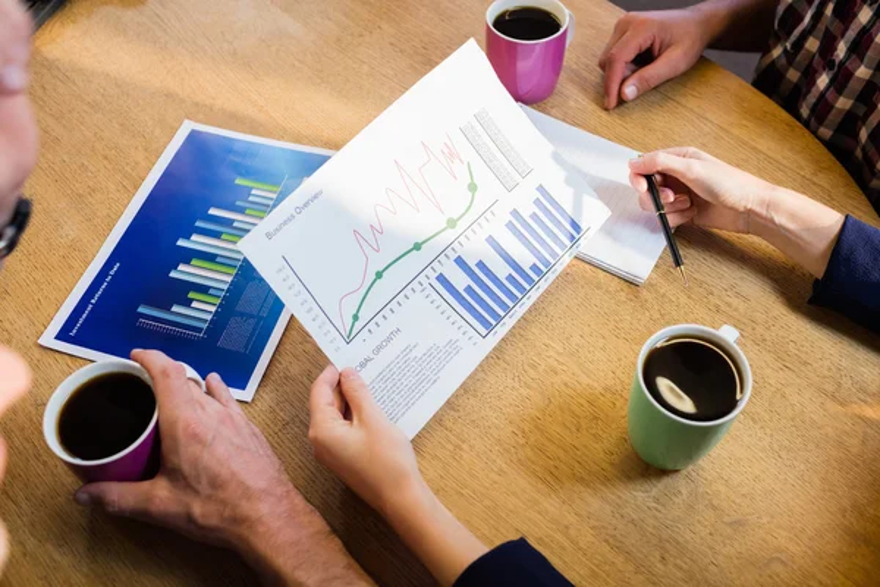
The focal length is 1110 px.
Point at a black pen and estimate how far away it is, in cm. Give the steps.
Location: (666, 226)
Edges: (647, 175), (685, 283)
Span in pixels = √((685 - 647)² + (283 - 175)²) = 114 px
Physical span ≈ 10.0 cm
Distance = focal length · physical span / span in pixels = 1110 · 10.0 / 114 = 97.4 cm
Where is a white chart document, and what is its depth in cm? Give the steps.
Location: (427, 237)
Edges: (333, 360), (521, 110)
Span in pixels = √((521 - 333)² + (360 - 110)²) = 313 px
Physical span ≈ 26.3 cm
Distance = focal length · physical span / span in pixels = 1110 · 26.3 / 313 = 93.3 cm
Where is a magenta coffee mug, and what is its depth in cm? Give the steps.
Location: (122, 460)
Edges: (71, 376), (144, 479)
Span in pixels = √((144 - 71)² + (479 - 376)²) = 126 px
Physical span ≈ 9.3 cm
Distance = focal length · physical span / span in pixels = 1110 · 9.3 / 126 = 81.9 cm
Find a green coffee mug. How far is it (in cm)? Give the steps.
Location: (671, 427)
Edges: (651, 464), (723, 326)
Span in pixels = √((723 - 651)² + (464 - 326)²) = 156 px
Physical span ≈ 11.6 cm
Distance = focal length · physical span / span in pixels = 1110 · 11.6 / 156 = 82.5 cm
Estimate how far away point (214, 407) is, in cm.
86.8
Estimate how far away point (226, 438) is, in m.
0.857
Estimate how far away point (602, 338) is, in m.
0.935
